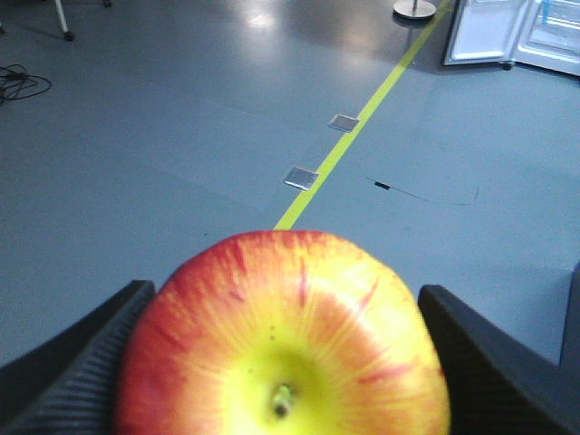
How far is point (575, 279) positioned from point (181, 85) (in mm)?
1980

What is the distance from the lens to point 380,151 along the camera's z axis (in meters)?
1.998

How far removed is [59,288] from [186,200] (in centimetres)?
54.5

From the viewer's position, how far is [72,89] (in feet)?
7.806

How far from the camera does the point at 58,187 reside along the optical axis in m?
1.866

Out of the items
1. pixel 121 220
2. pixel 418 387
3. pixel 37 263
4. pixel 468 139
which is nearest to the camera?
pixel 418 387

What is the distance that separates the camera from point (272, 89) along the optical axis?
2371 millimetres

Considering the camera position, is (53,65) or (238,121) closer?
(238,121)

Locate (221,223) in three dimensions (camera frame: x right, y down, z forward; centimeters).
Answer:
(-25.7, 7.8, 171.1)

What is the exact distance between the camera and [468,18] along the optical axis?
222.4 centimetres

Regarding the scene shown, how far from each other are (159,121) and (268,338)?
221.5 cm

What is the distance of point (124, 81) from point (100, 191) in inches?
33.78

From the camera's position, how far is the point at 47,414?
0.230 ft

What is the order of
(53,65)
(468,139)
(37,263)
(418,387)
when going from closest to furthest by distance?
(418,387), (37,263), (468,139), (53,65)

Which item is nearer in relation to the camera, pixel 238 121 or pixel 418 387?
pixel 418 387

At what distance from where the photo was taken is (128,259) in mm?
1601

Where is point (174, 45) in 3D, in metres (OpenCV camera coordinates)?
(-0.689, -0.953, 2.718)

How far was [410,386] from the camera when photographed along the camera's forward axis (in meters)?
0.089

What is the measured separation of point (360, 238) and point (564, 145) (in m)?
1.101

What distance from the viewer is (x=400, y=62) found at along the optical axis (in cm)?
254.8

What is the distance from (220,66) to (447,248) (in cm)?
163.1

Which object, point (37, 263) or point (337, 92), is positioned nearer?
point (37, 263)

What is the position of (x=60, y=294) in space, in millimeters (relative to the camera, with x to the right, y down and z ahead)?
(-762, 308, 1506)
